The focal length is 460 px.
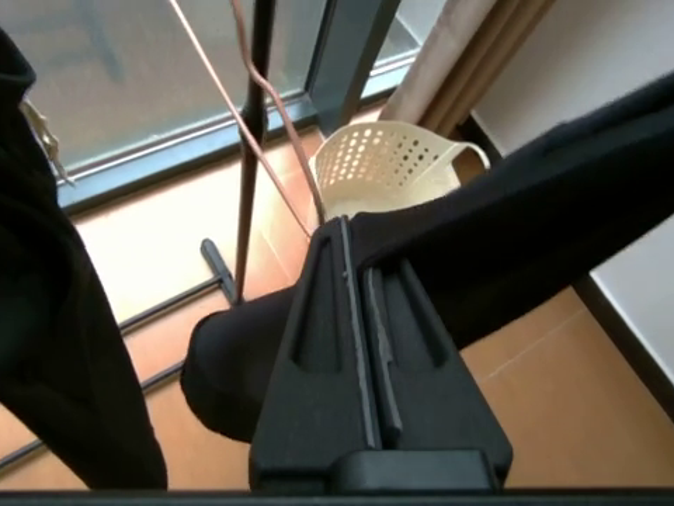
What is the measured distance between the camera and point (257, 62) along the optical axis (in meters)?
0.448

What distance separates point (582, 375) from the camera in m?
1.395

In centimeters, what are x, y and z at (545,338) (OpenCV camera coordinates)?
(63.8, 26.0, 142.4)

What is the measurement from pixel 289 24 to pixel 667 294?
1.239 meters

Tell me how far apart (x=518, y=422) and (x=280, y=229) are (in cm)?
87.1

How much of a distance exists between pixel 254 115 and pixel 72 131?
2.818 ft

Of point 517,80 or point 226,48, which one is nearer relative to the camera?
point 226,48

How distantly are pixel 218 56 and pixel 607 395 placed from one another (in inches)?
57.68

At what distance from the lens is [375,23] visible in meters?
1.075

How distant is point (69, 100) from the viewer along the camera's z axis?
104.3 centimetres

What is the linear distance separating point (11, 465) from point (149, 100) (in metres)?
0.933

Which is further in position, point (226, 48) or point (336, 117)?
point (336, 117)

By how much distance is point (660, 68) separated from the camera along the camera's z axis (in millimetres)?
1063

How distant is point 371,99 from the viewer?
160.7 centimetres

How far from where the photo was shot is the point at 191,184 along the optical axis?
1358mm

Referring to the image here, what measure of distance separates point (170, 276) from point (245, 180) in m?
0.685

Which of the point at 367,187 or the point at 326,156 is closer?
the point at 326,156

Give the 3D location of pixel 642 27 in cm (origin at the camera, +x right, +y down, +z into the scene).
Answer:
(69.1, -51.1, 105.8)

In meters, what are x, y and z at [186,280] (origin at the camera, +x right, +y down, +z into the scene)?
(-0.411, 0.075, 1.234)

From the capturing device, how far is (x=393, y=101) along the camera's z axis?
1418mm

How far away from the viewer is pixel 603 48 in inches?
45.13
